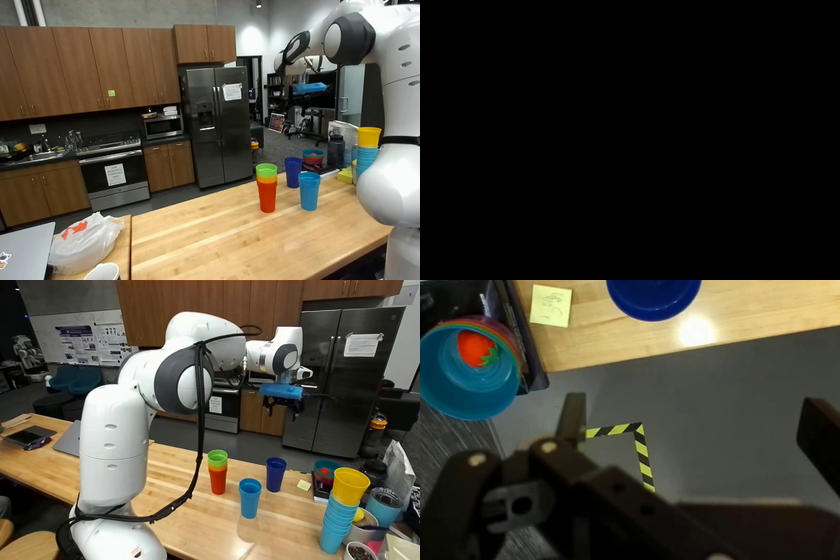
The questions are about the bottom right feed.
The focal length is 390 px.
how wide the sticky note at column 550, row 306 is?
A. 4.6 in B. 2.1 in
B
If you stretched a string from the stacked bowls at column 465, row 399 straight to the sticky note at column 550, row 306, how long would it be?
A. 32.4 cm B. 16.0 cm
B
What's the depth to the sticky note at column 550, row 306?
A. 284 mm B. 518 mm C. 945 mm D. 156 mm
B
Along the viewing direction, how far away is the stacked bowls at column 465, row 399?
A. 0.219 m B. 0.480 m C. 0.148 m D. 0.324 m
B
